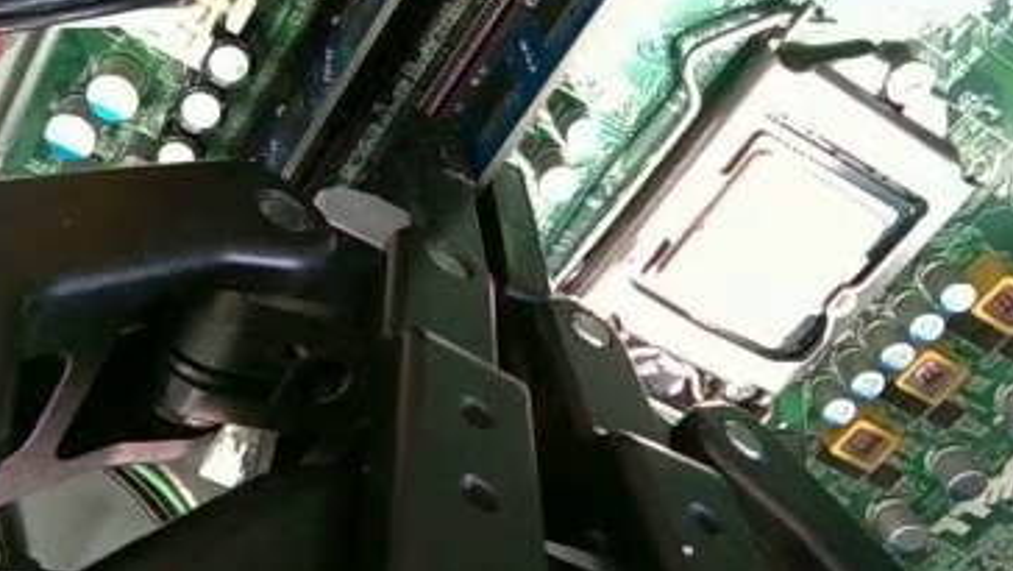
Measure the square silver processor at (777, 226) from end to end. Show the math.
Actual size ~ 5.5 cm
Edges: (680, 358), (875, 97)
Apparent size = sqrt((875 - 680)**2 + (358 - 97)**2) = 326 px
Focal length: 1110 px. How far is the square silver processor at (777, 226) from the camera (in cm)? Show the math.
Depth = focal length * actual size / apparent size = 1110 * 5.5 / 326 = 18.7 cm
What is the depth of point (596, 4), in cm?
15.0
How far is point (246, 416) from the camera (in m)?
0.115
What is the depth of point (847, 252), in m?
0.186
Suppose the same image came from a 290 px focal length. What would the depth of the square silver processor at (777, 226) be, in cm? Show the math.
Depth = focal length * actual size / apparent size = 290 * 5.5 / 326 = 4.9 cm
